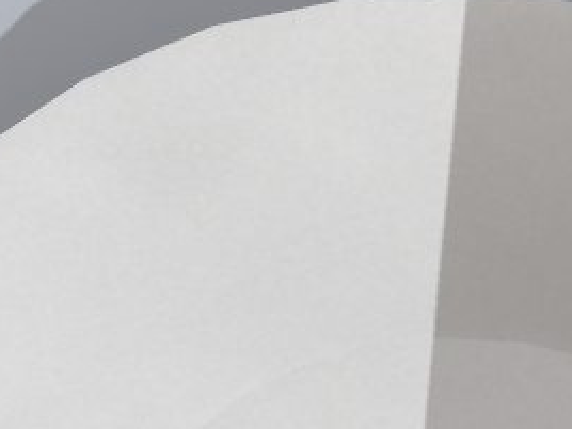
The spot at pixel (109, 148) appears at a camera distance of 17.4 cm.
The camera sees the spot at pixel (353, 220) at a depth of 17.6 cm.
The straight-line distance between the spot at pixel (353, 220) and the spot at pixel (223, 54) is 2.3 cm.
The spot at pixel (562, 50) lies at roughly 15.6 cm from the camera.
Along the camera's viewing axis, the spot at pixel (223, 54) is 16.6 cm out.
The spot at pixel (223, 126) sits 17.1 cm from the camera.
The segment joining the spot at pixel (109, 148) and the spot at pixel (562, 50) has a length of 4.7 cm.
